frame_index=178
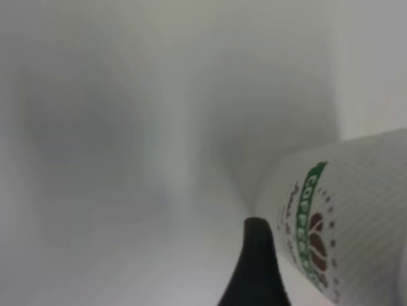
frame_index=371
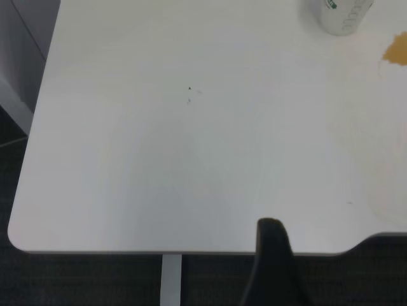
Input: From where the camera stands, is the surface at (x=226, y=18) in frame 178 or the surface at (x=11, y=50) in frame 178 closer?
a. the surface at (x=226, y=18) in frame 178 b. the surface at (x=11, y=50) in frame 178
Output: b.
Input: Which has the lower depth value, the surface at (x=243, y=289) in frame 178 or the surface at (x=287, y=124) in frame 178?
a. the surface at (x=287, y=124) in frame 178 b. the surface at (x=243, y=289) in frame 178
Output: b.
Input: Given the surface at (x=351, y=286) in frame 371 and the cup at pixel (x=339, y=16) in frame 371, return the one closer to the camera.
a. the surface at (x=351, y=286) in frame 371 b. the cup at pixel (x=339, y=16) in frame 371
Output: b.
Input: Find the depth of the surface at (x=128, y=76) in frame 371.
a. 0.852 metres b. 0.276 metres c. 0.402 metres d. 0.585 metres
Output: d.
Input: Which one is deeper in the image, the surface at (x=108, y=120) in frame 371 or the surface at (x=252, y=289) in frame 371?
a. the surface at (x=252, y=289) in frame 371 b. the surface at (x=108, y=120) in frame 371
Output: b.
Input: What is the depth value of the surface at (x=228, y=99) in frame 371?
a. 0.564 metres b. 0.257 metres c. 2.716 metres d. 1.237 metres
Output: a.
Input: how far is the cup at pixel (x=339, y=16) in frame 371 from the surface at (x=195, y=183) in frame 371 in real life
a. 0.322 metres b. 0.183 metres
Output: a.
